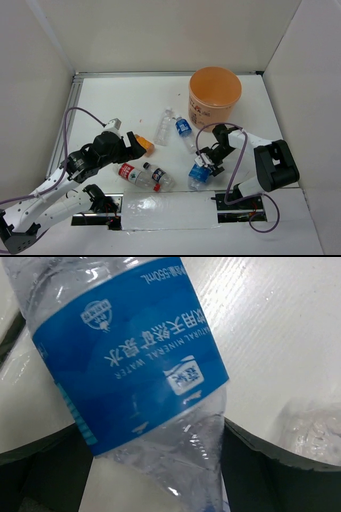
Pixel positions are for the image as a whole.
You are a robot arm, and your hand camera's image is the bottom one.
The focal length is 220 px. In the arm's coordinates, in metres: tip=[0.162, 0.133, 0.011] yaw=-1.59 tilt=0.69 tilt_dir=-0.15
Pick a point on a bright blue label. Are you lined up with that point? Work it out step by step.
Bright blue label: pixel (130, 359)
Where the gripper would land if lowered straight down: (154, 417)
Offset right in the picture ≈ -0.013 m
Offset up in the picture ≈ 0.043 m
Picture right, in the arm's axes = (cos(yaw), sin(yaw)) = (cos(-1.59), sin(-1.59)) = (-0.019, -1.000)
Picture up, in the arm's axes = (-sin(yaw), cos(yaw)) = (1.000, -0.019)
Move = offset right · picture right + offset up · picture up = -0.013 · (-0.019, -1.000) + 0.043 · (1.000, -0.019) = (0.043, 0.012) m
Target = tip + move = (0.162, 0.133) + (0.043, 0.012) = (0.205, 0.145) m
Distance to move = √(0.043² + 0.012²) = 0.045 m
Lined up (within 0.02 m)? 0.045 ≥ 0.02, so no
